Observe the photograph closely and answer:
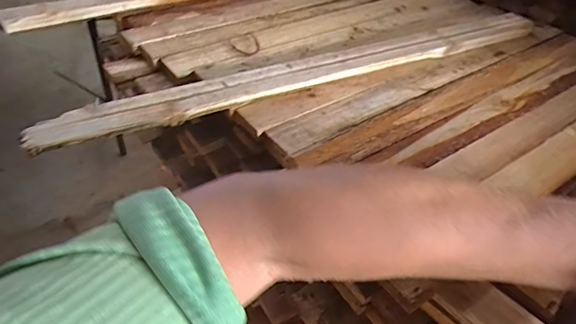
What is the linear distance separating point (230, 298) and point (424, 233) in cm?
10.5

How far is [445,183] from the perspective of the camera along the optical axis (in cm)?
23.5

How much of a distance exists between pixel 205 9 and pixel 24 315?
50.4 centimetres

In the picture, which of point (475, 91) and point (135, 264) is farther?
point (475, 91)

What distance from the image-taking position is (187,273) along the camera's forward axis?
186mm

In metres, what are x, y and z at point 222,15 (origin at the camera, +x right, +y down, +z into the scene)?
(-0.089, -0.199, 0.574)

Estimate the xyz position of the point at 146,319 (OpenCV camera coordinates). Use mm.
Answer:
(-58, 64, 173)

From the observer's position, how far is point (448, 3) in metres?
0.66

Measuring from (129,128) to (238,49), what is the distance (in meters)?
0.18

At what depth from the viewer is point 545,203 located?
0.737 feet

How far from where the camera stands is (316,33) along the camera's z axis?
0.54m

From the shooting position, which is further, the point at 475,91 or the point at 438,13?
the point at 438,13

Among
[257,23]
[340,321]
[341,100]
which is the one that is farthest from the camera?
[257,23]

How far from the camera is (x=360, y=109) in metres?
0.44

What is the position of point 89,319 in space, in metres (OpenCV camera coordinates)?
(-0.077, 0.061, 0.164)

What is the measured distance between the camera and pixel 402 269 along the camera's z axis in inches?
9.30

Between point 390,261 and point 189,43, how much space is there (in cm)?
38.7

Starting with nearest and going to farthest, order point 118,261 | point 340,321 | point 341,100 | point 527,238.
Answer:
point 118,261, point 527,238, point 340,321, point 341,100

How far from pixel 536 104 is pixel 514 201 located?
0.30m

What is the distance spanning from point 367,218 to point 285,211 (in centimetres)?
4.3

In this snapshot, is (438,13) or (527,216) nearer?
(527,216)

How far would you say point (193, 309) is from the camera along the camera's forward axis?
18.0 cm

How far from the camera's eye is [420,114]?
436 millimetres
